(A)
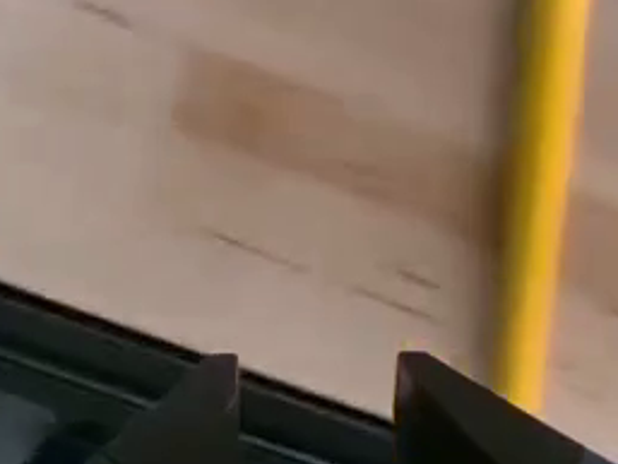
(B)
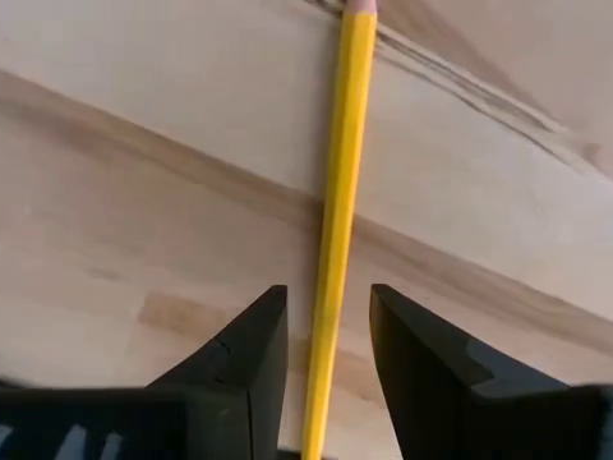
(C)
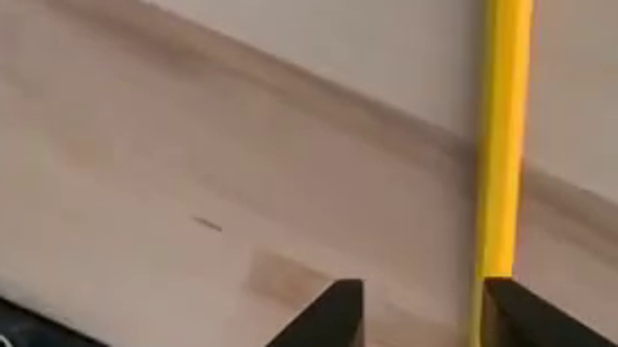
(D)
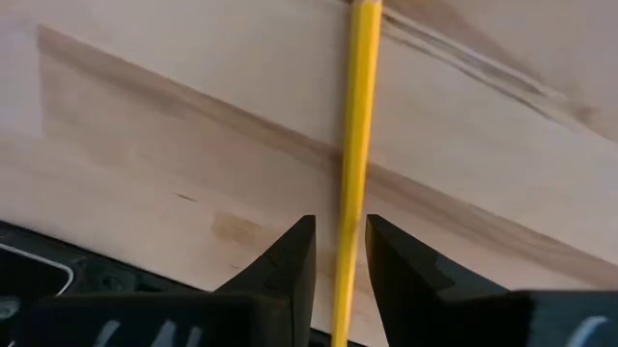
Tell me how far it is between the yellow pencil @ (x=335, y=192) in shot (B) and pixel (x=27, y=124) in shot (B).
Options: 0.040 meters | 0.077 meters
0.077 meters
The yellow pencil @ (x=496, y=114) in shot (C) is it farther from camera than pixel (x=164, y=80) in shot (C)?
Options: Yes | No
No
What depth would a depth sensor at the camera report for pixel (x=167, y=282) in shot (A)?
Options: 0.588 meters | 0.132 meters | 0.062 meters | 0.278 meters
0.132 meters
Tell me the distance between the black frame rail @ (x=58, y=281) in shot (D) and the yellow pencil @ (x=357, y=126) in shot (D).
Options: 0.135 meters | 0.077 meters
0.135 meters
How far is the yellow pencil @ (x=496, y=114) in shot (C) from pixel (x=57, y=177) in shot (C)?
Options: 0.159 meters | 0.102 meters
0.102 meters
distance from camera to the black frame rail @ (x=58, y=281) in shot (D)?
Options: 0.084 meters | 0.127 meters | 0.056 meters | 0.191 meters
0.127 meters
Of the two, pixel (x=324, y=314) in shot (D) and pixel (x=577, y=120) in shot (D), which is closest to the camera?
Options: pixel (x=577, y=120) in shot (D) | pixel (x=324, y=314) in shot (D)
pixel (x=577, y=120) in shot (D)
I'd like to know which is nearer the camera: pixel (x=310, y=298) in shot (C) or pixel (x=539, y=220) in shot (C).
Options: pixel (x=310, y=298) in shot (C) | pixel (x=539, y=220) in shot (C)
pixel (x=539, y=220) in shot (C)
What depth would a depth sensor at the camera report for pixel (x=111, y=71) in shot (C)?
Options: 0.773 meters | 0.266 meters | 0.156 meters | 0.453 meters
0.156 meters
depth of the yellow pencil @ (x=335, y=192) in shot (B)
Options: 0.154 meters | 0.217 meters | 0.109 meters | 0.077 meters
0.109 meters
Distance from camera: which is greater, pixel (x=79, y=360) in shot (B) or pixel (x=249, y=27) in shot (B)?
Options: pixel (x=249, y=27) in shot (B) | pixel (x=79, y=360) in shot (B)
pixel (x=79, y=360) in shot (B)
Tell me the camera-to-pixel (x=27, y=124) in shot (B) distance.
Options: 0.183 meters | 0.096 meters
0.096 meters
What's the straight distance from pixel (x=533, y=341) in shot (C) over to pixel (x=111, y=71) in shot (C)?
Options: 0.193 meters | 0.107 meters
0.107 meters
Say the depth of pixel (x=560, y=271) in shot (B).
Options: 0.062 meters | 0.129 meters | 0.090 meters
0.129 meters
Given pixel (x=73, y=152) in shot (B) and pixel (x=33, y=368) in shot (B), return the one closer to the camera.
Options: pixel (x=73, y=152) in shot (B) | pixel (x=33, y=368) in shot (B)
pixel (x=73, y=152) in shot (B)
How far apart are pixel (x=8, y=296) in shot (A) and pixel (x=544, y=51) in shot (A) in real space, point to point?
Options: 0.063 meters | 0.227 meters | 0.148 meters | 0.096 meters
0.096 meters
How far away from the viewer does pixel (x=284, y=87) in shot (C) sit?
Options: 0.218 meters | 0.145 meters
0.145 meters
